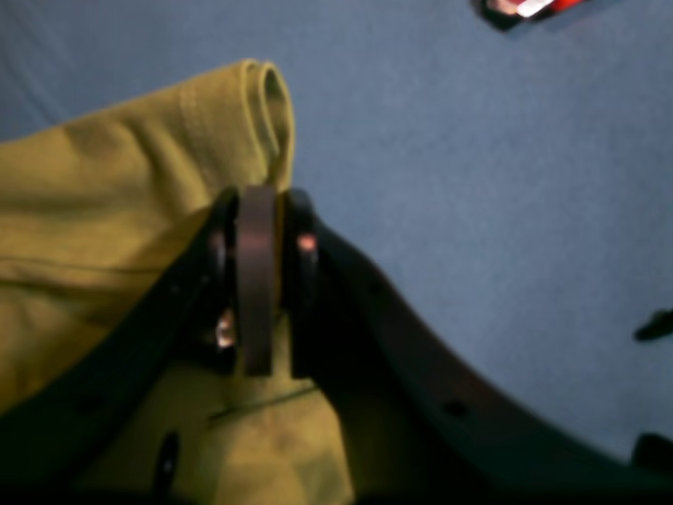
Tell me the distance from the camera to pixel 579,56.
Answer: 174 mm
camera to pixel 626,237 longer than camera to pixel 110,361? Write 1 for yes and 0 for no.
Answer: 1
Now determine: pixel 27,316 or pixel 319,145, which is farther from the camera?
Answer: pixel 319,145
I want to know how far pixel 579,56 is from pixel 319,145.
Answer: 101 mm
